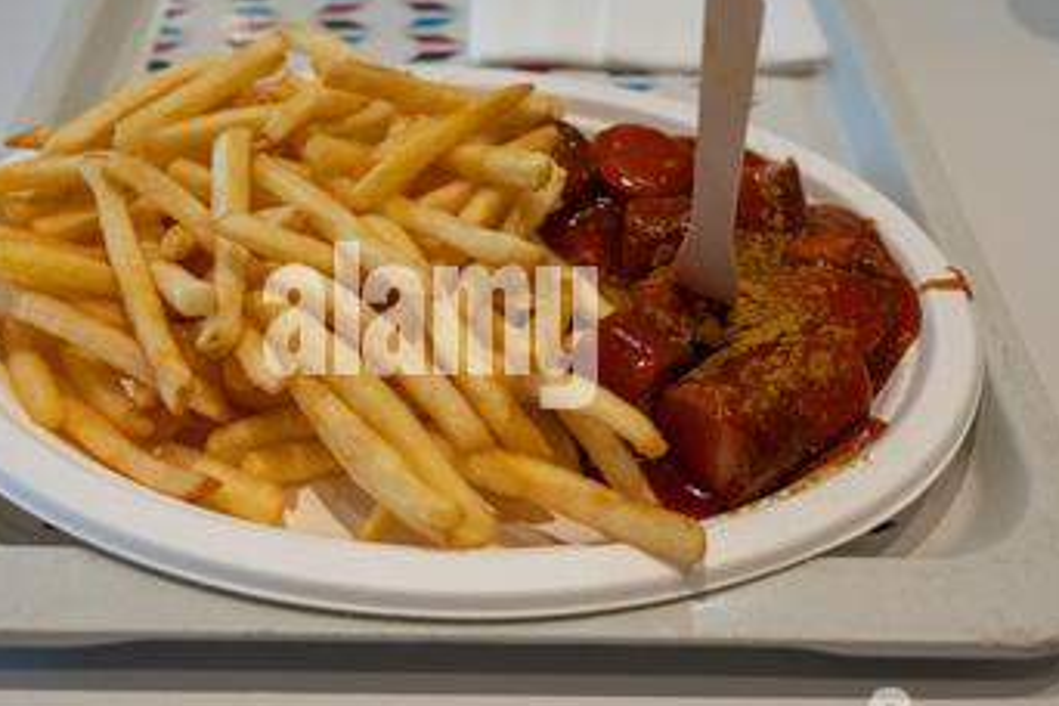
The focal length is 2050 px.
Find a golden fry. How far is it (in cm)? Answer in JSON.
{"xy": [140, 292], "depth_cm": 47.3}
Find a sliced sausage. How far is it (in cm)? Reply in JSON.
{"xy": [763, 413], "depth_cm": 46.9}
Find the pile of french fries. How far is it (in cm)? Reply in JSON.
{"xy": [196, 314], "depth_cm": 46.6}
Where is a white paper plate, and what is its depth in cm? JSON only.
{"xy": [441, 580], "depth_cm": 44.0}
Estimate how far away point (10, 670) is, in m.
0.456
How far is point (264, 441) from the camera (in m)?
0.476
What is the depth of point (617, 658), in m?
0.458
